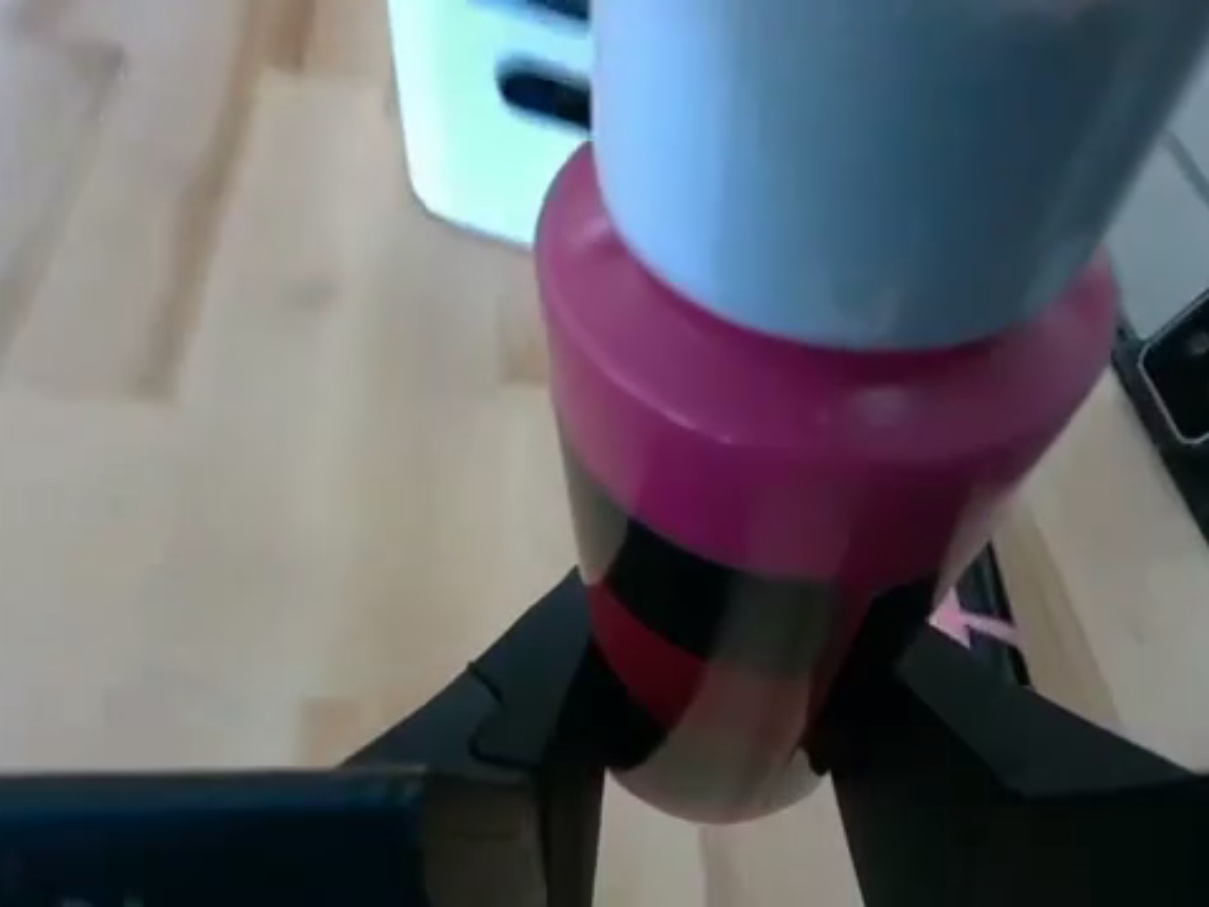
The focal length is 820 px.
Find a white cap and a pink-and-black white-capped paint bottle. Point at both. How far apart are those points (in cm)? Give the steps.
White cap: at (870, 152), depth ≈ 3.8 cm
Pink-and-black white-capped paint bottle: at (824, 280), depth ≈ 4.4 cm
Gap in the image plane ≈ 0.5 cm
Depth gap = 4.4 - 3.8 = 0.6 cm
Straight-line distance = √(gap in the image plane² + depth gap²) = √(0.5² + 0.6²) = 0.8 cm
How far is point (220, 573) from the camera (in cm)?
19.0
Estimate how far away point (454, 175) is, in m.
0.252
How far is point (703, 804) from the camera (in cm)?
9.6
